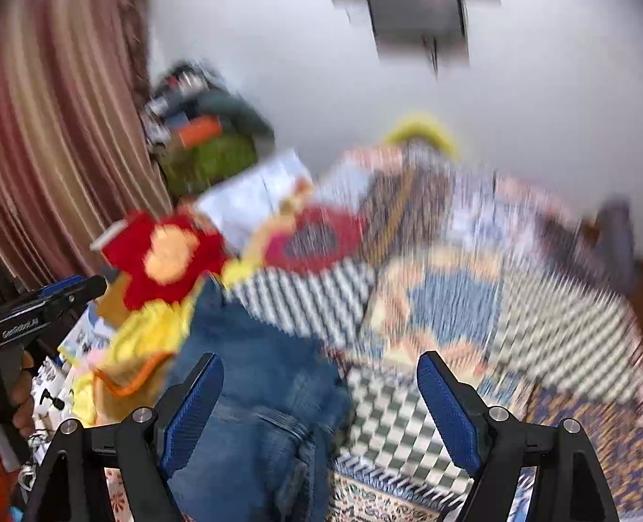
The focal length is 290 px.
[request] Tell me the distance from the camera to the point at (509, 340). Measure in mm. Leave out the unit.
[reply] 288
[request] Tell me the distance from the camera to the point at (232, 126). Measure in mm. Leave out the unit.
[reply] 1459
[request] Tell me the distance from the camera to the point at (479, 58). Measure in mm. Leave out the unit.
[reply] 870
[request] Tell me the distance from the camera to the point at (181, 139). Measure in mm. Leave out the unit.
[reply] 1201
